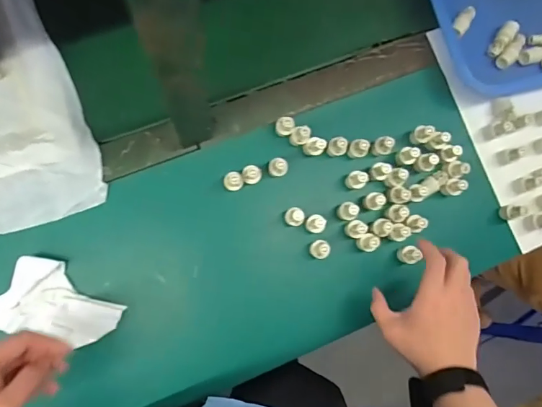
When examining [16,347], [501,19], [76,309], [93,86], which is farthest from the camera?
[501,19]

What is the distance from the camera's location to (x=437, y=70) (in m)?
0.64

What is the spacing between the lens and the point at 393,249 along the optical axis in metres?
0.60

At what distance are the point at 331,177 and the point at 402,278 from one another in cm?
16.9

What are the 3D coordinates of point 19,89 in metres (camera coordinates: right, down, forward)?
(-0.321, -0.145, 0.550)

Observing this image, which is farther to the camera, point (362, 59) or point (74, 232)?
point (362, 59)

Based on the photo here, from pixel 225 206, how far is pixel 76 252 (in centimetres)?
19.6

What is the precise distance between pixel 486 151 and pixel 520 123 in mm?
57

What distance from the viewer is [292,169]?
1.953 ft

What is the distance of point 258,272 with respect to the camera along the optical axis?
59.8 centimetres

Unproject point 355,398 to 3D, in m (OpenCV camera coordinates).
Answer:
(0.248, 0.570, 1.260)

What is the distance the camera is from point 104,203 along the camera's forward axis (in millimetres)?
546

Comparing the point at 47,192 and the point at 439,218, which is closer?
the point at 47,192

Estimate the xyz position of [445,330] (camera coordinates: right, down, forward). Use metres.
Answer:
(0.186, 0.135, 0.460)

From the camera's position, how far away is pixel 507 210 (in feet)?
2.00

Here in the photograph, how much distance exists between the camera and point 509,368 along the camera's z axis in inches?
56.62

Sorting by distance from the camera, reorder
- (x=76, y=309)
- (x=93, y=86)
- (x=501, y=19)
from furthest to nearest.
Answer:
(x=501, y=19) > (x=93, y=86) > (x=76, y=309)

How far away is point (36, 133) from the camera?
0.54 metres

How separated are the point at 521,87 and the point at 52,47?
64.8cm

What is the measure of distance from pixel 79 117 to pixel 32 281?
0.688 ft

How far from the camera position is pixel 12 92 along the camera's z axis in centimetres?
55.0

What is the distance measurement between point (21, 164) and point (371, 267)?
0.47 metres

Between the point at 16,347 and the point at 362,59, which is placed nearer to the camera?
the point at 16,347
